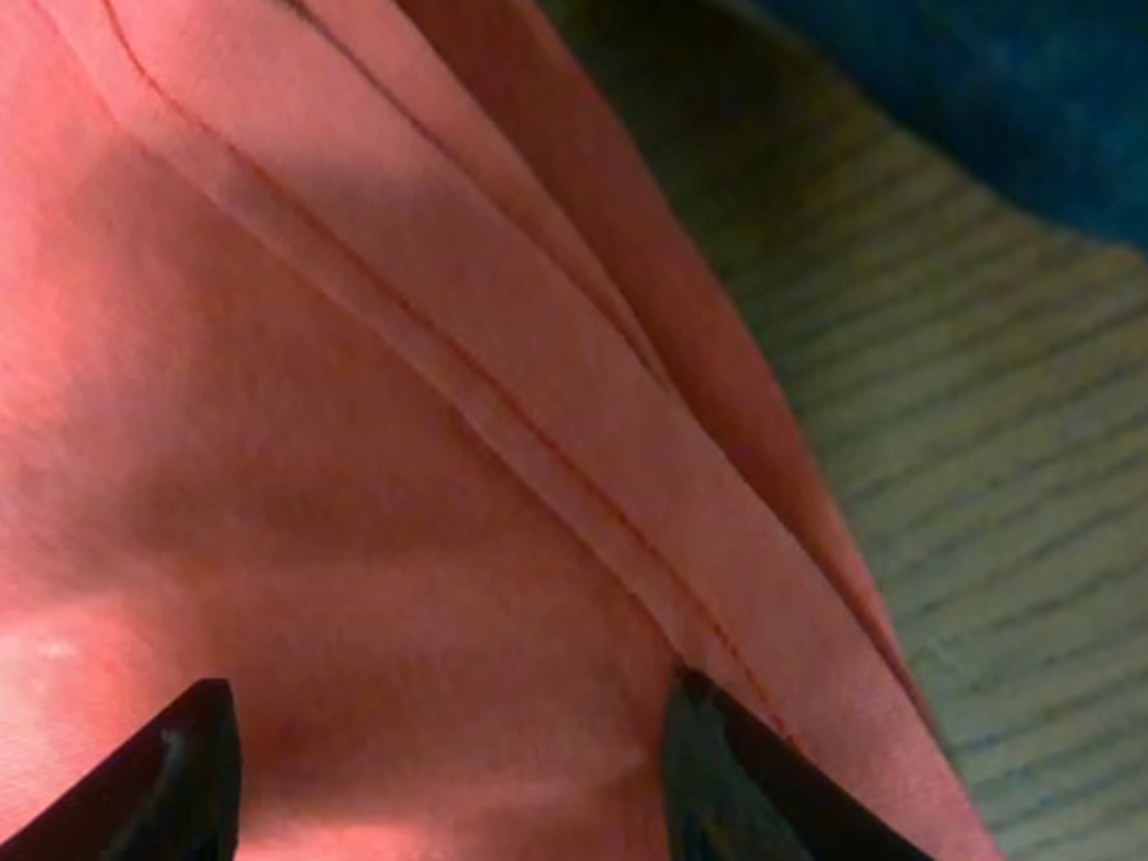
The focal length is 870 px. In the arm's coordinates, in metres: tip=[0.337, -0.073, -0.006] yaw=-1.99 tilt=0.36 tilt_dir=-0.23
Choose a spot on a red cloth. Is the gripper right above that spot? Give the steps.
Red cloth: at (175, 352)
Going straight down, the gripper lands at: (446, 731)
Offset right in the image ≈ -0.030 m
Offset up in the image ≈ 0.043 m
Image right, in the arm's axes = (cos(yaw), sin(yaw)) = (cos(-1.99), sin(-1.99)) = (-0.407, -0.913)
Image up, in the arm's axes = (-sin(yaw), cos(yaw)) = (0.913, -0.407)
Move = offset right × image right + offset up × image up = -0.030 × (-0.407, -0.913) + 0.043 × (0.913, -0.407) = (0.051, 0.010) m
Target = tip + move = (0.337, -0.073) + (0.051, 0.010) = (0.388, -0.063) m
Distance to move = √(0.051² + 0.010²) = 0.052 m
Lined up (within 0.02 m)? 0.052 ≥ 0.02, so no
